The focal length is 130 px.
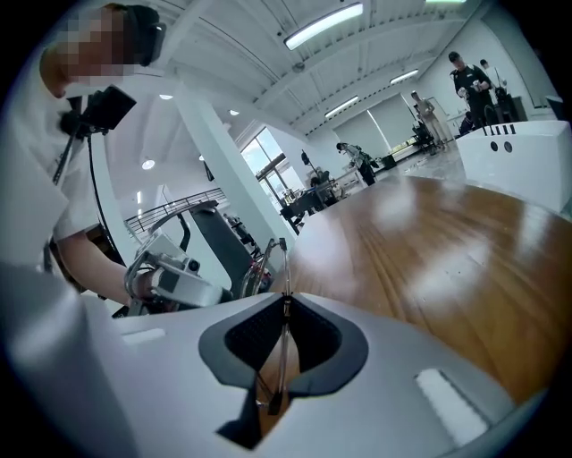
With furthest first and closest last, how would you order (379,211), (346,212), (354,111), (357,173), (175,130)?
(354,111), (175,130), (357,173), (346,212), (379,211)

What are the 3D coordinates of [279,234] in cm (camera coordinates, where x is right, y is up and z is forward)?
(-6.8, -6.6, 109.6)

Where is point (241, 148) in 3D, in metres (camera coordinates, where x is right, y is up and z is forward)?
(-2.478, 4.215, 6.509)

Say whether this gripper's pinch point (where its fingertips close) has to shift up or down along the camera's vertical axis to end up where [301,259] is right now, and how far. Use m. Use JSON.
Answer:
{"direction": "down", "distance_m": 0.051}

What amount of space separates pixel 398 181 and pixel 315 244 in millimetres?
510

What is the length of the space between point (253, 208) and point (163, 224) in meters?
0.740

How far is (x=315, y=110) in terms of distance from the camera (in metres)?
3.205

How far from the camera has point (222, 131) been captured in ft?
3.281

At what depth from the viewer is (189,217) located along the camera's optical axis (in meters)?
0.992

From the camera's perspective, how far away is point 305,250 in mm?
459

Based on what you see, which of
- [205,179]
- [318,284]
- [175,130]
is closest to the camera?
[318,284]

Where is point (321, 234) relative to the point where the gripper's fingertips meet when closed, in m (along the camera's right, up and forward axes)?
(0.137, 0.022, 0.402)

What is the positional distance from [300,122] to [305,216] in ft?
9.655

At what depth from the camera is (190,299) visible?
0.312 ft

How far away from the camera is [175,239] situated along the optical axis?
2.865 feet

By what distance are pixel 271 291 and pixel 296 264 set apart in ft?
0.372

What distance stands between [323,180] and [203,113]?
2.280m

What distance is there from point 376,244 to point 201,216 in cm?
125.1

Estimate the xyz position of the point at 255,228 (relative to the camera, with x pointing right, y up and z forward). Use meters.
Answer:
(-0.271, -0.015, 1.111)

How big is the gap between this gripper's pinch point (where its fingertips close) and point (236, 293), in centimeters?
113.6

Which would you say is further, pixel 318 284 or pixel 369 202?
pixel 369 202

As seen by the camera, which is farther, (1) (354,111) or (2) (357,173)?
(1) (354,111)

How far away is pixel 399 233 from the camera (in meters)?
0.247

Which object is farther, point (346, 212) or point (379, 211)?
point (346, 212)

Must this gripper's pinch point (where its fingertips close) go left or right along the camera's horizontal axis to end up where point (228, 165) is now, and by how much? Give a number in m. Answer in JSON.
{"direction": "left", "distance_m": 0.455}

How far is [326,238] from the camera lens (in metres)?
0.454

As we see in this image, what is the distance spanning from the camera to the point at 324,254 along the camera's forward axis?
364 millimetres
